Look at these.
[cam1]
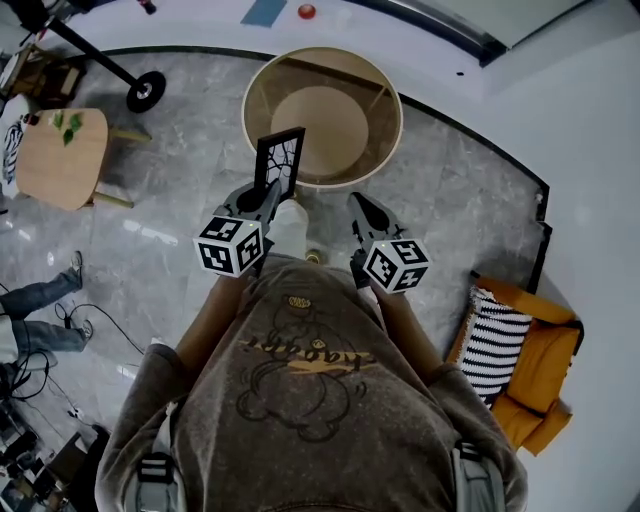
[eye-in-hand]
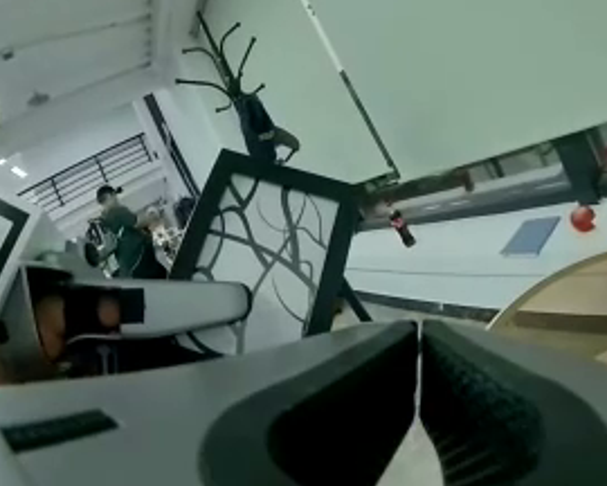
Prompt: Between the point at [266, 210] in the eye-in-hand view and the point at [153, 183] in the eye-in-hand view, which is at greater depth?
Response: point at [153, 183] in the eye-in-hand view

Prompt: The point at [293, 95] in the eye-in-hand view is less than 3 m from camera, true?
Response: yes

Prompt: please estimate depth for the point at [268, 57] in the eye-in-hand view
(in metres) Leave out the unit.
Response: 1.97

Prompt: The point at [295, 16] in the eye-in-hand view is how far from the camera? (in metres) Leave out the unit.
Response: 1.53

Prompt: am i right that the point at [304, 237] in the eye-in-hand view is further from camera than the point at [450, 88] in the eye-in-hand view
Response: no

